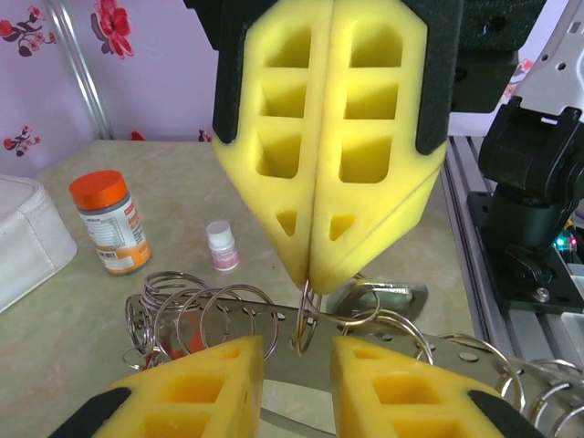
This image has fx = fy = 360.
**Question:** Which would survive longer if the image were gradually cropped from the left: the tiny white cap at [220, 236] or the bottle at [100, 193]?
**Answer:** the tiny white cap

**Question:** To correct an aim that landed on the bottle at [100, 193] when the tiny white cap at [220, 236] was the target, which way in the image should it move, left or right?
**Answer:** right

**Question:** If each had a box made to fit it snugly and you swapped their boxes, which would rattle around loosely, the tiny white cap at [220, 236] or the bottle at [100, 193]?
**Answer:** the tiny white cap

